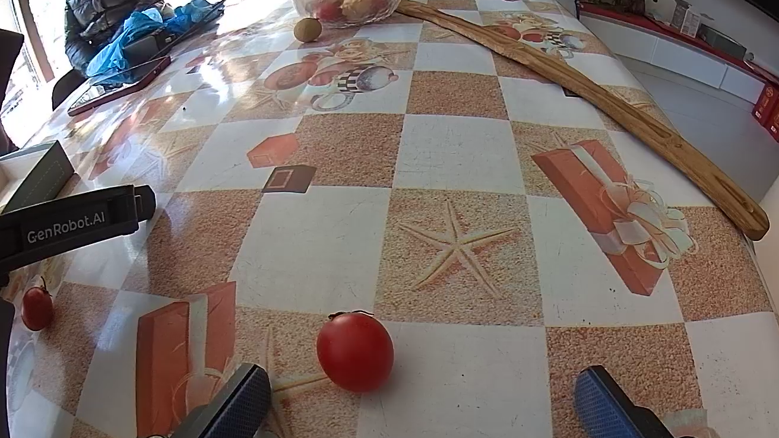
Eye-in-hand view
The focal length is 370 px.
I'd like to know the width of the tomato at (355, 353). Answer in cm. Tell me briefly.
Answer: 2.3 centimeters or so.
Out of the table at (465, 148) and the tomato at (355, 353), which is closer in? Tell me briefly.
Answer: That would be the tomato.
